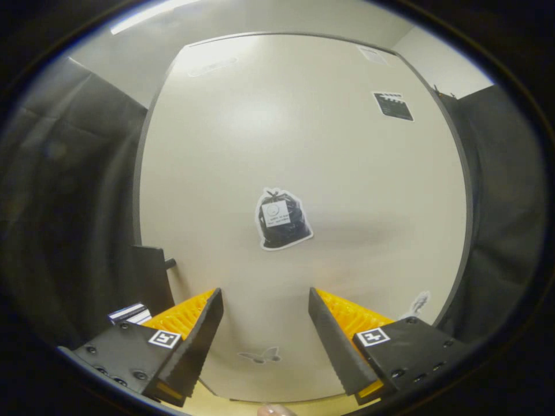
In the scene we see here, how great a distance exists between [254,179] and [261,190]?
0.039 ft

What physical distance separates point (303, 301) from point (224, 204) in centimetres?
11.4

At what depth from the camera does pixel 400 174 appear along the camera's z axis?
148 mm

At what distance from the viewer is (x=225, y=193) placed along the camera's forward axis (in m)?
0.15

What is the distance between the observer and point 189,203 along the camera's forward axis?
0.499ft

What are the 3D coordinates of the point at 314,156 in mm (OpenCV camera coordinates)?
(32, -50, 152)

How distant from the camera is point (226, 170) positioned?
0.504 feet

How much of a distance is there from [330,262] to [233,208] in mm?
93

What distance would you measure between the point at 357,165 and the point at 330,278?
0.367 feet

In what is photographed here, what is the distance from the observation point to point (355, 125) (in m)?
0.15

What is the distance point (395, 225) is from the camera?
143 mm

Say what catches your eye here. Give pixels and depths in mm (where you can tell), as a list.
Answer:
- bag sticker [281,219]
- door [301,173]: 151 mm
- small dark handle [169,264]

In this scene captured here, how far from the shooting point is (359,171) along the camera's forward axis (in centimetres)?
15.0

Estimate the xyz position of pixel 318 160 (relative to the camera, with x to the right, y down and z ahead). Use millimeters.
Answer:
(34, -46, 152)

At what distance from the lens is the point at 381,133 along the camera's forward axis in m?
0.15
